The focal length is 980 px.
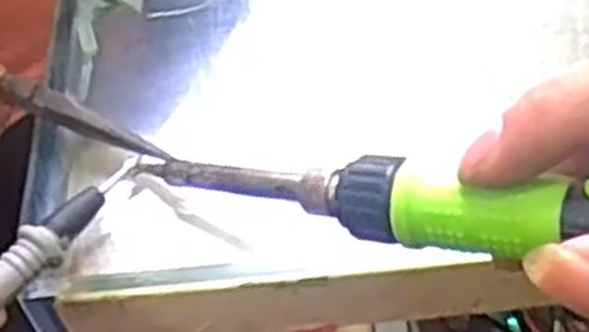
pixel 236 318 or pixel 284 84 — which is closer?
pixel 236 318

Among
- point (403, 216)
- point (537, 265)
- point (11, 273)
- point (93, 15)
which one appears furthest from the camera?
point (93, 15)

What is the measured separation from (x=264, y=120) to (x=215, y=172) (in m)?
0.248

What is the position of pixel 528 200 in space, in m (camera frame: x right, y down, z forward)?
(0.051, 0.008, 0.211)

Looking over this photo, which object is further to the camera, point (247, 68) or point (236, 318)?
point (247, 68)

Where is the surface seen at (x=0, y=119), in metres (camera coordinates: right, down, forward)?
(-0.095, -0.015, 0.323)

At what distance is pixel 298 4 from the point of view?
548 millimetres

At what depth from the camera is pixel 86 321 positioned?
29.0cm

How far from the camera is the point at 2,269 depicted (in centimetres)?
25.9

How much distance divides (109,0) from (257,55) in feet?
0.620

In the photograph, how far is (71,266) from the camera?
28.0cm

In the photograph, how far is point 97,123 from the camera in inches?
11.32

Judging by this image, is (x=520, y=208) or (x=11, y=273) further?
(x=11, y=273)

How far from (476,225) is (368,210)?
0.089ft

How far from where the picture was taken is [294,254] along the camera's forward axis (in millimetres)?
292

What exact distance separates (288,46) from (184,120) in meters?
0.072

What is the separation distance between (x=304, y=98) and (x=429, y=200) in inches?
11.78

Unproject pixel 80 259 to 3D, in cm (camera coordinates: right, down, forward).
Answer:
(-6.0, 2.7, 28.2)

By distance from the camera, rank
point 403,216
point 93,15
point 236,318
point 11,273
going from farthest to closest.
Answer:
point 93,15 > point 236,318 > point 11,273 > point 403,216

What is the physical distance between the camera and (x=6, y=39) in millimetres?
397

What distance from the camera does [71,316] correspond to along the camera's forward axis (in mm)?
288

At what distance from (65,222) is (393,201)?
95 mm

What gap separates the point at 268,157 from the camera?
0.503 meters
